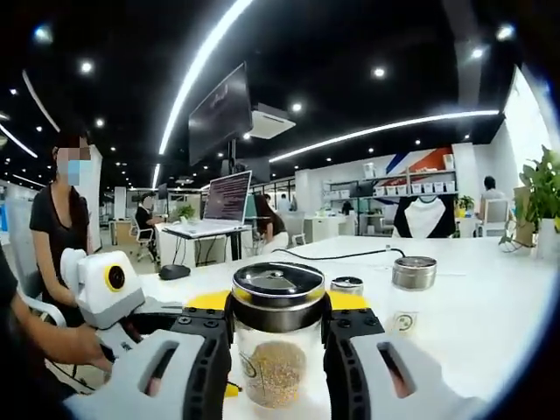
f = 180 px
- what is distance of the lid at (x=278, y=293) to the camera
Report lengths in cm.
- 8.1 cm.
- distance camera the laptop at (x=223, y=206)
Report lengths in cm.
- 84.7 cm.
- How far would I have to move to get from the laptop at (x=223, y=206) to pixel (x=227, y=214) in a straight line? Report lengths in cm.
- 6.1 cm.
